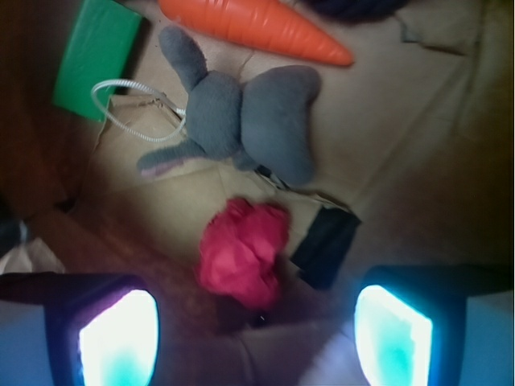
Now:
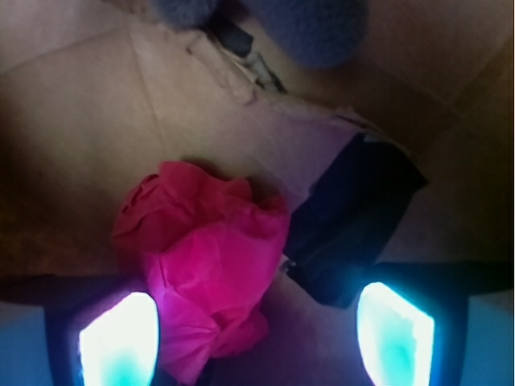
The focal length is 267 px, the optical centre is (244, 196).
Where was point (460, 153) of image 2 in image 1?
[377, 206]
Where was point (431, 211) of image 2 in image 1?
[370, 235]
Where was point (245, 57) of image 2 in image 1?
[269, 177]
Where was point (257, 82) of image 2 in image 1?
[276, 186]
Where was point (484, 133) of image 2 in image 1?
[386, 195]
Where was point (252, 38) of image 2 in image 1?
[271, 168]
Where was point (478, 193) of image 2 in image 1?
[393, 224]
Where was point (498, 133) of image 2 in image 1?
[395, 194]
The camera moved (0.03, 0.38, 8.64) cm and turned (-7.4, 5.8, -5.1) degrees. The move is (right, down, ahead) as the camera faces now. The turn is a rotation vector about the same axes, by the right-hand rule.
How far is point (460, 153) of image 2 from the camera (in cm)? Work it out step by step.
In image 1: (377, 206)
Lens distortion: too large to triangulate
Depth ≈ 6.9 cm
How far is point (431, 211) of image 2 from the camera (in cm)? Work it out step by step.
In image 1: (370, 235)
Lens distortion: too large to triangulate
Depth ≈ 7.7 cm
